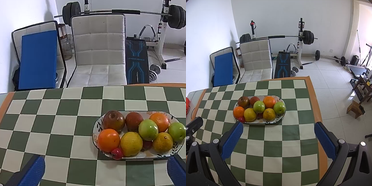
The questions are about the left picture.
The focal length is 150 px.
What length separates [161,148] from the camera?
1.096ft

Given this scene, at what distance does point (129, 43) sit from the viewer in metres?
1.848

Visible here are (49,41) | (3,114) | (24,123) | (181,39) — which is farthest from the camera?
(181,39)

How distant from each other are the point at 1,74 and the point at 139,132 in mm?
1036

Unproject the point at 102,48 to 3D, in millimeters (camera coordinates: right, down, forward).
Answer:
(67, -342, 1110)

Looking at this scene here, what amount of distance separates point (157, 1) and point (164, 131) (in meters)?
1.981

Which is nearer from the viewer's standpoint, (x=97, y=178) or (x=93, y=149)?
(x=97, y=178)

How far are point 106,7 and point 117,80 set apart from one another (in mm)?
1352

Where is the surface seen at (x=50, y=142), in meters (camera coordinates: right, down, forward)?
(-0.133, 0.149, 0.434)

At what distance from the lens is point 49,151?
1.352ft

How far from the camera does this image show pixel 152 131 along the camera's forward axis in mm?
343

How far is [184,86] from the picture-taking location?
0.540 m

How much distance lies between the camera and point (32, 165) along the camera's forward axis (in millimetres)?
83

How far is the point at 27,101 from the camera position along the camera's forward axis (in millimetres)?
570

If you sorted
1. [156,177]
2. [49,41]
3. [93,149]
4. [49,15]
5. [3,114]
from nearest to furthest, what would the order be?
[156,177], [93,149], [3,114], [49,41], [49,15]

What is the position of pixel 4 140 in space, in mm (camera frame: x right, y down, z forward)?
(-322, 158, 453)

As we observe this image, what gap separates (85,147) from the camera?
0.410m

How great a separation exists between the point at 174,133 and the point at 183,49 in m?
2.343

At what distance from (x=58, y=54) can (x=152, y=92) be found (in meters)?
0.834

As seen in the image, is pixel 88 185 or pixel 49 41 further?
pixel 49 41

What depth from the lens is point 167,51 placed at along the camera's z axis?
2.094 m

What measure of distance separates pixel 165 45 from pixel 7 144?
2437 millimetres

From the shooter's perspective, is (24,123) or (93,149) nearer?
(93,149)
